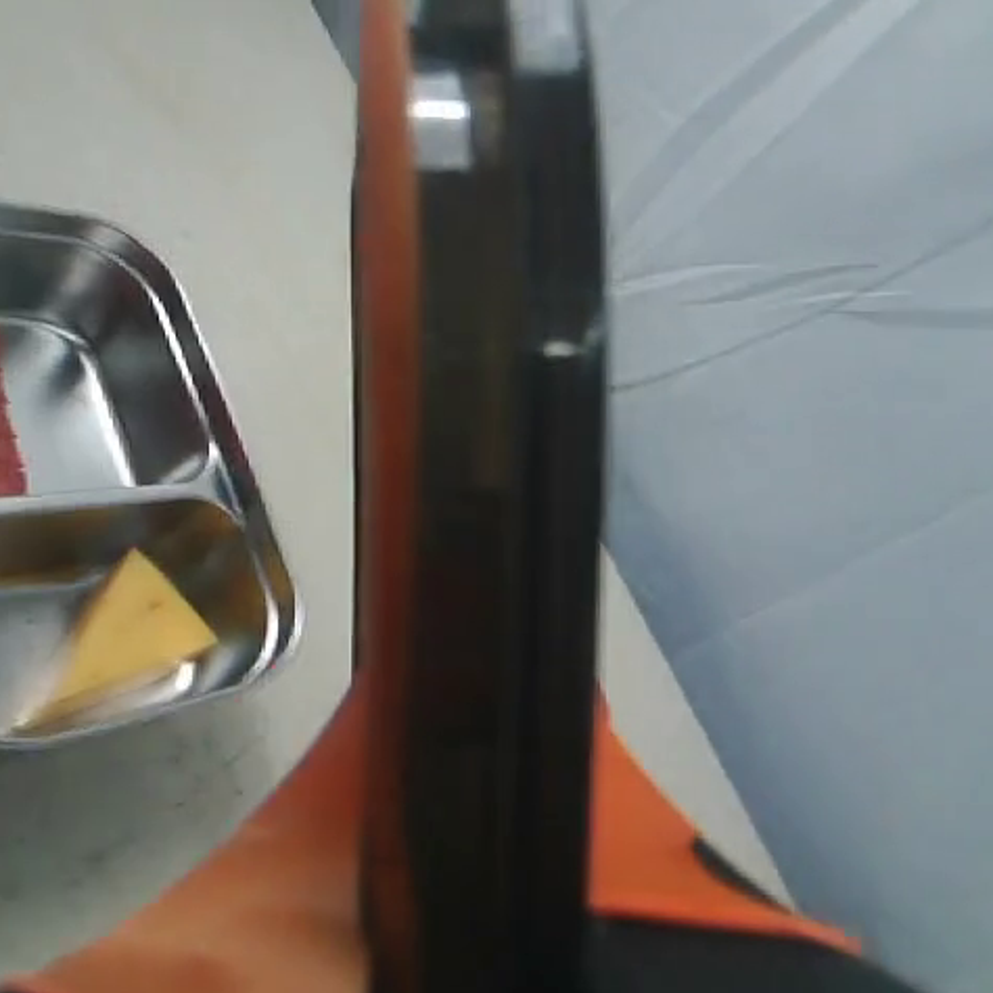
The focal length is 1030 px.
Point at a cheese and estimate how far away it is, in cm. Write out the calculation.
Position in the image: (139, 628)
Edge pixels: (47, 724), (178, 592)
Size in pixels = sqrt((178 - 47)**2 + (724 - 592)**2) = 186 px
Actual size ~ 6.7 cm
Distance from the camera = focal length * actual size / size in pixels = 1030 * 6.7 / 186 = 37.1 cm
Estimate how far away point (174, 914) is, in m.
0.07
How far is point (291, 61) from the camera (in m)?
0.77
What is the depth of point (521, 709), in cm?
6.2
